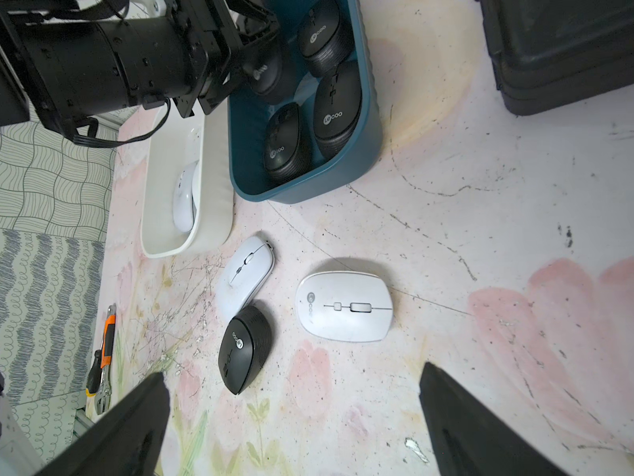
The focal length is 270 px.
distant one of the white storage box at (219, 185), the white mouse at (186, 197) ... The white mouse
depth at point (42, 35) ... 15.0 centimeters
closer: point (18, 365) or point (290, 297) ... Point (290, 297)
